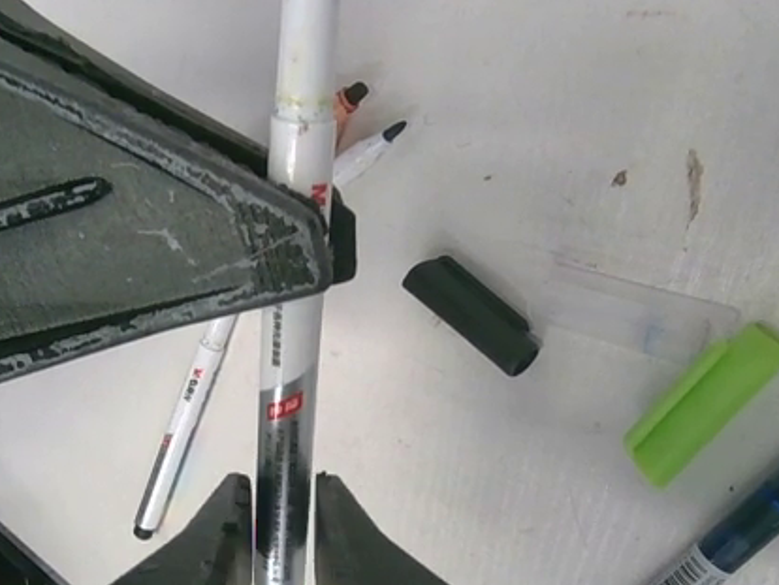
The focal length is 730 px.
If the black cap @ (441,284) were shoved straight toward the light green pen cap @ (736,365), which way would it slide in the camera's view, left or right?
right
Would shoving the light green pen cap @ (736,365) leftward bring it closer to the middle of the picture?
yes
